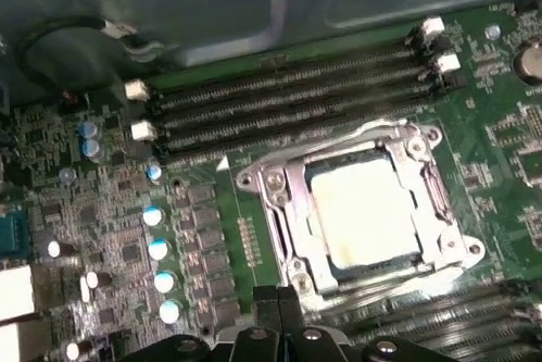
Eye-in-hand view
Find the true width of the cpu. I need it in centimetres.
4.3 centimeters.
